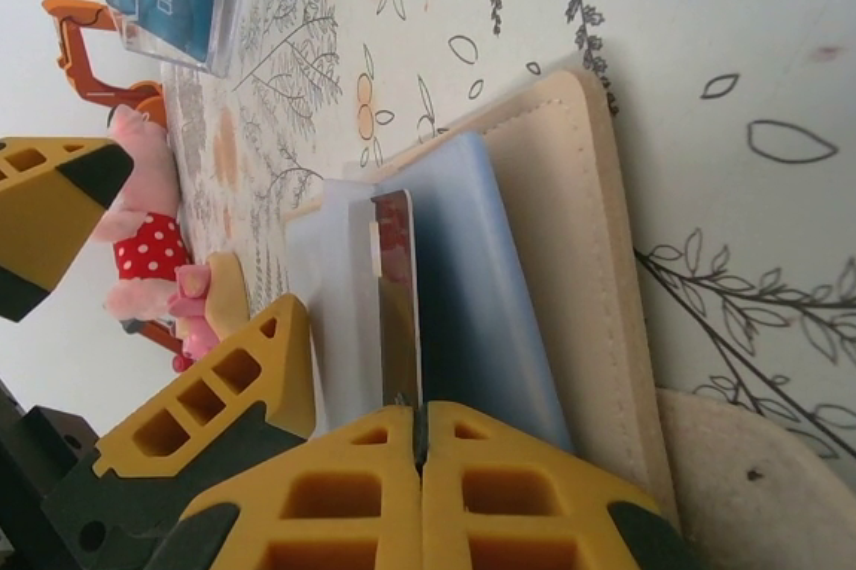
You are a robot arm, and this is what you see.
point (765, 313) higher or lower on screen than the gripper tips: higher
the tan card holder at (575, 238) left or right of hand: right
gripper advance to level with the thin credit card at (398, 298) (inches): 0.6
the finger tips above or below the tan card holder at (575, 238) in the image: below
